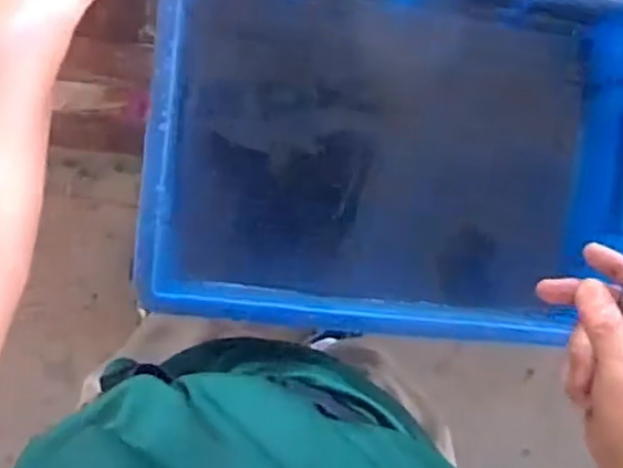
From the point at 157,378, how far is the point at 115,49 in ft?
1.101

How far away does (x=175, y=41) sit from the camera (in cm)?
52.7

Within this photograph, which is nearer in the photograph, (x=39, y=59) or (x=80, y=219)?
(x=39, y=59)

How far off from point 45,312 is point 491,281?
0.956m

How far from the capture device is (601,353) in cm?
44.2

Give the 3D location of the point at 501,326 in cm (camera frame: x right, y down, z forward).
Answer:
(15.3, 7.5, 55.8)

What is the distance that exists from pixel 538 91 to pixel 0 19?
0.424 meters

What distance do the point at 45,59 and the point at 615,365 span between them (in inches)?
16.08

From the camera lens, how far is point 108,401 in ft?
1.666

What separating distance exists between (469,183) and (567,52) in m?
0.149

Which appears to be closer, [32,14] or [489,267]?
[32,14]

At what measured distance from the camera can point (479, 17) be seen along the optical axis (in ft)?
2.006

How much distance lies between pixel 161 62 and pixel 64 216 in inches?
35.45

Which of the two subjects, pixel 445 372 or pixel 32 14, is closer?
pixel 32 14

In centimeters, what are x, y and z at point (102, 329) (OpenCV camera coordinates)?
(-40.3, 18.5, 141.1)

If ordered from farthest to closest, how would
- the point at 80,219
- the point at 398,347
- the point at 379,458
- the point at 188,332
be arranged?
the point at 398,347
the point at 80,219
the point at 188,332
the point at 379,458

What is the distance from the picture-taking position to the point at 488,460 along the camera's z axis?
59.04 inches

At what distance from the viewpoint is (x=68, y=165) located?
1321 millimetres

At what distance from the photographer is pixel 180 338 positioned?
759 millimetres

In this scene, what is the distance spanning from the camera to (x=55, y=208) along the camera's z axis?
1343mm

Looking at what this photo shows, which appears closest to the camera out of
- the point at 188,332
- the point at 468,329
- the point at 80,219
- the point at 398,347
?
the point at 468,329

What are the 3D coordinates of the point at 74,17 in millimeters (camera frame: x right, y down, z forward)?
(-154, -142, 481)

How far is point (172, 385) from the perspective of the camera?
1.615 feet
